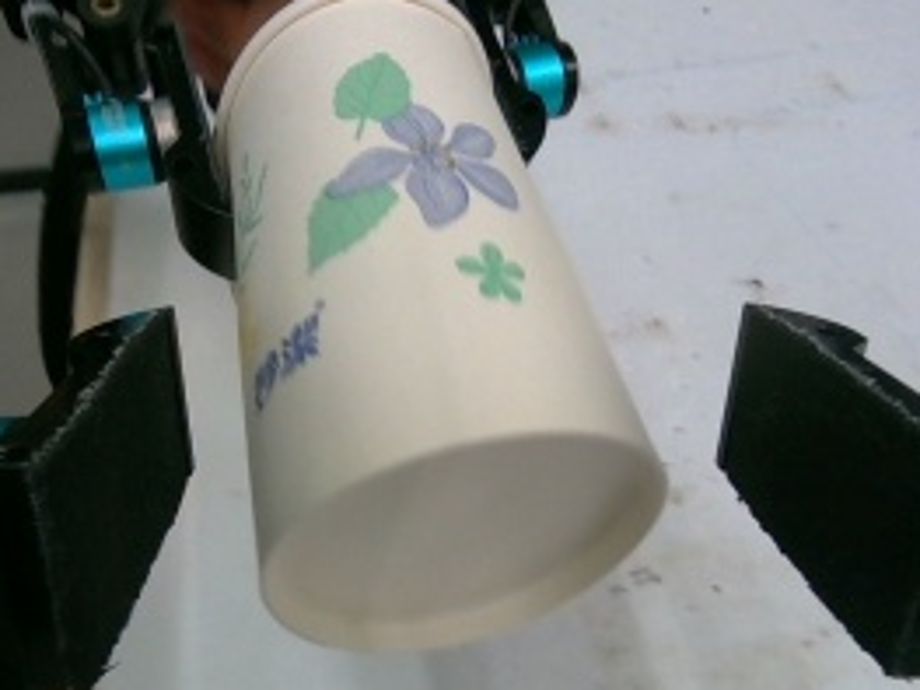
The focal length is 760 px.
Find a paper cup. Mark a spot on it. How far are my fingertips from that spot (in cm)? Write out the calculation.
Where the fingertips would meet: pixel (454, 439), depth ≈ 11.2 cm
Paper cup: pixel (460, 474), depth ≈ 8.7 cm
Ahead = object depth - fingertip depth = 8.7 - 11.2 = -2.5 cm
Right of the fingertips ≈ -0.1 cm
Down from the fingertips ≈ 0.2 cm
Distance = √(ahead² + right² + down²) = √((-2.5)² + (-0.1)² + 0.2²) = 2.5 cm
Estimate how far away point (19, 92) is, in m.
1.66
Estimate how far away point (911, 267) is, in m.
0.31
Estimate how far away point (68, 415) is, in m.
0.08
